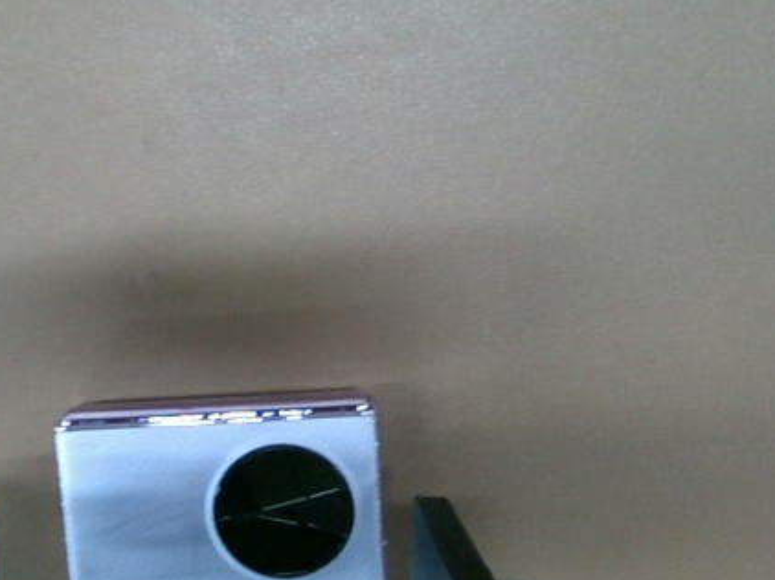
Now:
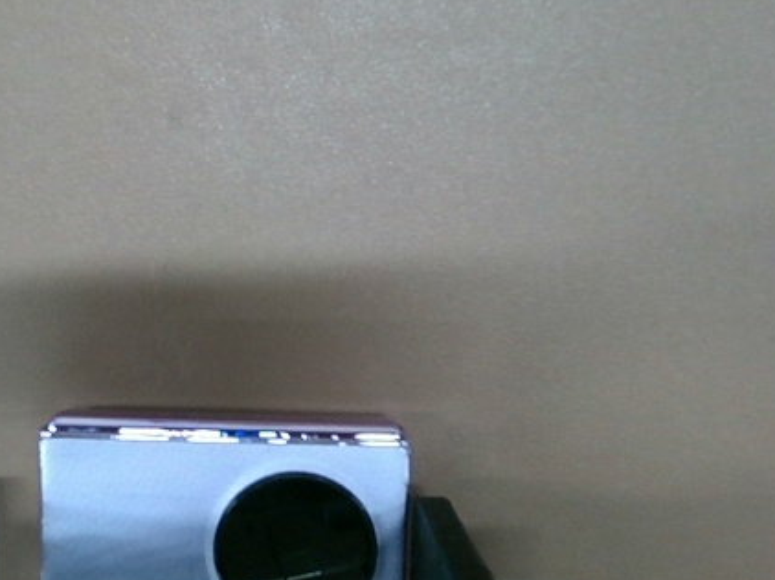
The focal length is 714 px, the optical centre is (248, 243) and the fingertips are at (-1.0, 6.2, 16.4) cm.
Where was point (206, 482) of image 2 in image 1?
[202, 459]
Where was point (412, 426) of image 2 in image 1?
[383, 395]
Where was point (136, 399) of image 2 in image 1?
[137, 391]
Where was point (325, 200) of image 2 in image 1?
[289, 204]
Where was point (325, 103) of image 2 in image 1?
[280, 118]
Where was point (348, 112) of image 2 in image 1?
[301, 124]
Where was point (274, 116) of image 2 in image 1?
[236, 133]
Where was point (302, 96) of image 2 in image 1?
[258, 113]
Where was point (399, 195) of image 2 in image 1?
[355, 193]
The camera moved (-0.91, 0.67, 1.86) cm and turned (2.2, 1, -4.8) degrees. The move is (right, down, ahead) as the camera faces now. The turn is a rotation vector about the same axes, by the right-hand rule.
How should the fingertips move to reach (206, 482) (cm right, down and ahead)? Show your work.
Same point in image 1: (202, 459)
Lens distortion: small
Without the rotation = (202, 459) rotated by (-2.2, -1, 4.8) degrees = (170, 484)
Disparity in x = 170 − 206 = -36 px
Pixels from centre = 170 − 248 = -78 px
Depth = (focal length × move right − pixels from centre × move ahead) ÷ disparity = (714 × (-0.91) − (-78) × 1.86) ÷ (-36) = (-649.74 − (-145.08)) ÷ (-36) = -504.66 ÷ (-36) = 14.0 cm
Right of the camera = (x − centre x) × depth ÷ focal length = (206 − 248) × 14.0 ÷ 714 = -0.8 cm
Down from the camera = (y − centre y) × depth ÷ focal length = (482 − 243) × 14.0 ÷ 714 = 4.7 cm
From the fingertips = (right, down, depth) − fingertips = (-0.8, 4.7, 14.0) − (-1.0, 6.2, 16.4) = (0.2, -1.5, -2.4) cm
If I closed now, would that point be between the fingertips? maybe
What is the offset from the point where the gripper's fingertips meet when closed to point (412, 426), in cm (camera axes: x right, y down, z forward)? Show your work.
Same point in image 1: (383, 395)
Lens distortion: small
Without the rotation = (383, 395) rotated by (-2.2, -1, 4.8) degrees = (357, 434)
Disparity in x = 357 − 412 = -55 px
Pixels from centre = 357 − 248 = 109 px
Depth = (focal length × move right − pixels from centre × move ahead) ÷ disparity = (714 × (-0.91) − 109 × 1.86) ÷ (-55) = (-649.74 − 202.74) ÷ (-55) = -852.48 ÷ (-55) = 15.5 cm
Right of the camera = (x − centre x) × depth ÷ focal length = (412 − 248) × 15.5 ÷ 714 = 3.6 cm
Down from the camera = (y − centre y) × depth ÷ focal length = (426 − 243) × 15.5 ÷ 714 = 4.0 cm
From the fingertips = (right, down, depth) − fingertips = (3.6, 4.0, 15.5) − (-1.0, 6.2, 16.4) = (4.6, -2.2, -0.9) cm
If I closed now, would that point be between the fingertips? no
